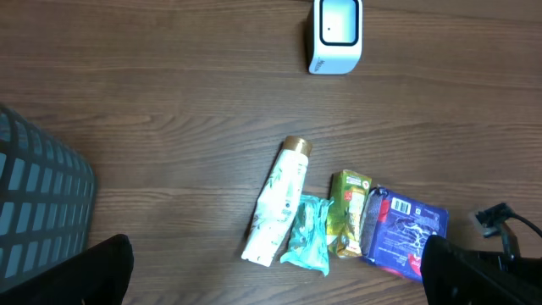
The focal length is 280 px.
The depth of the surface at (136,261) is 0.419 m.
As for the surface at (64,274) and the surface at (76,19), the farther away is the surface at (76,19).
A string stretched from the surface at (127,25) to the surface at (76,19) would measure 0.085 m.
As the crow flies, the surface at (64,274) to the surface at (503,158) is 0.722 m.
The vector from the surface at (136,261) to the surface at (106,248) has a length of 0.396 m.
